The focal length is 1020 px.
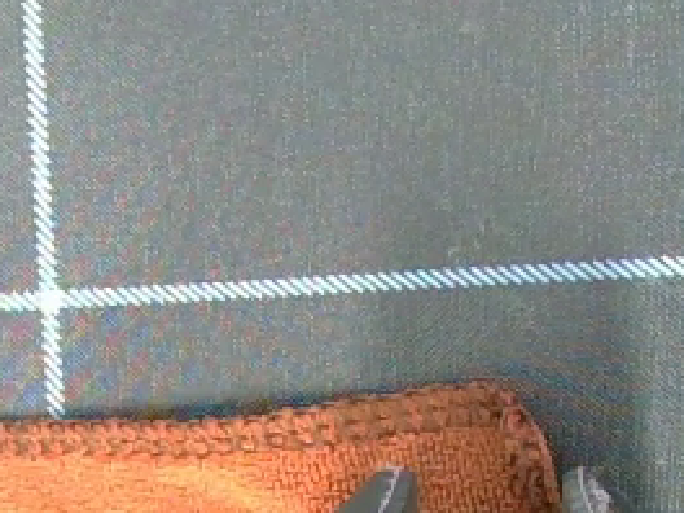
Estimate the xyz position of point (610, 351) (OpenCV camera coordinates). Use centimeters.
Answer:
(4.0, 1.4, 14.6)

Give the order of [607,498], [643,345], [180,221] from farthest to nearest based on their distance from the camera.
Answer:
[180,221]
[643,345]
[607,498]

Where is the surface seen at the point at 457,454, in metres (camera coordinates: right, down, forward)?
(0.017, 0.030, 0.149)

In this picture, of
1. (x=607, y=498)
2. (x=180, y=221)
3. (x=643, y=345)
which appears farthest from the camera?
(x=180, y=221)

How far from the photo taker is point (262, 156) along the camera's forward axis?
0.536 feet

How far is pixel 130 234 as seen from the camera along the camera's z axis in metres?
0.169

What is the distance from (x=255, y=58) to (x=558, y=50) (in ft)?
0.153

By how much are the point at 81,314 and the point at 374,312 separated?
0.159ft

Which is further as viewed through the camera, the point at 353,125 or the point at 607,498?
the point at 353,125

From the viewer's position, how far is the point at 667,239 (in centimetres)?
14.5

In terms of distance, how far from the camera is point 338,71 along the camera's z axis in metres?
0.160

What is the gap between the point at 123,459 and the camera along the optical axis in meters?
0.166

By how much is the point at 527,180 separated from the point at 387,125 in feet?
0.075

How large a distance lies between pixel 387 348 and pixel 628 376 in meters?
0.037

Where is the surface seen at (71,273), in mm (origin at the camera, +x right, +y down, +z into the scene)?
(-43, 3, 172)

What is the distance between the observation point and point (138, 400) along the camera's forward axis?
16.7 cm

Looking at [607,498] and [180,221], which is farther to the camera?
[180,221]

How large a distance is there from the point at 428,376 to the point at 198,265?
0.133 feet

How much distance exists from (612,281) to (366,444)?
0.045 m

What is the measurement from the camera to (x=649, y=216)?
146 mm

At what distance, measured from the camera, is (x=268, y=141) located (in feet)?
0.535

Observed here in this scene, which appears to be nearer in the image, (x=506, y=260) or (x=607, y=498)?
(x=607, y=498)

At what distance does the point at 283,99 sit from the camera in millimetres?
163
